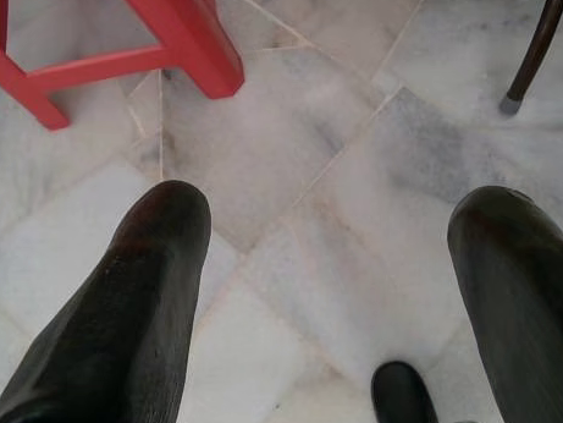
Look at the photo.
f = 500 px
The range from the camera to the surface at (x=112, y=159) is 76cm.
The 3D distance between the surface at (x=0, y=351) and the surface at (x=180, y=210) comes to 77cm.
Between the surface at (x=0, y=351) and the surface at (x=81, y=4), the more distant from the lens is the surface at (x=81, y=4).
